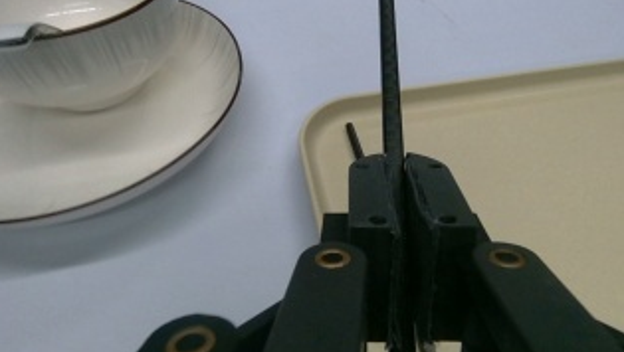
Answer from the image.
[INFO] the spot at pixel (163, 36) or the spoon at (4, 34) in front: The spoon at (4, 34)
[INFO] closer: the spot at pixel (18, 115) or the spot at pixel (94, 267): The spot at pixel (94, 267)
[INFO] nearer of the spot at pixel (595, 105) and the spot at pixel (312, 175): The spot at pixel (312, 175)
